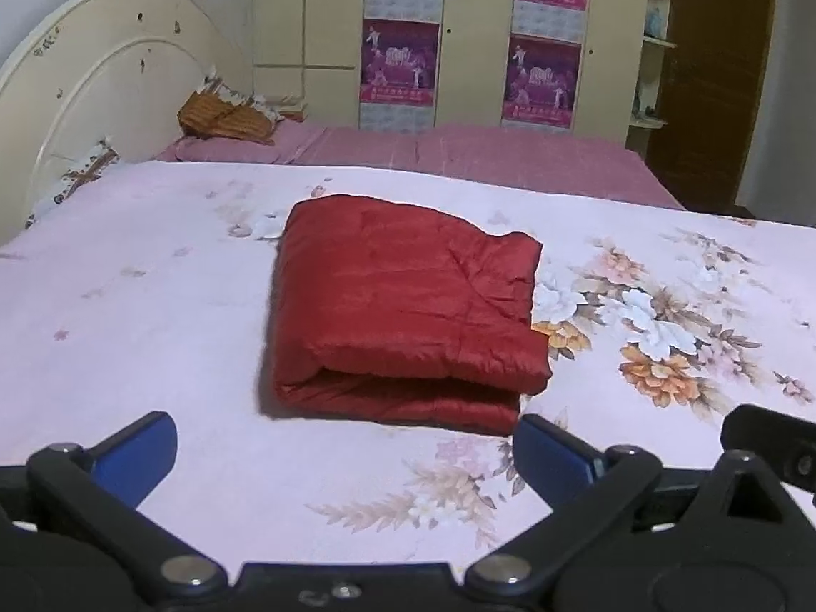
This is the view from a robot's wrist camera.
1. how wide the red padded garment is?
0.230 meters or so.
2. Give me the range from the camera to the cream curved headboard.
It's about 1.289 meters away.
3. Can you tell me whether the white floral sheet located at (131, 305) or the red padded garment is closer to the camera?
The red padded garment, I think.
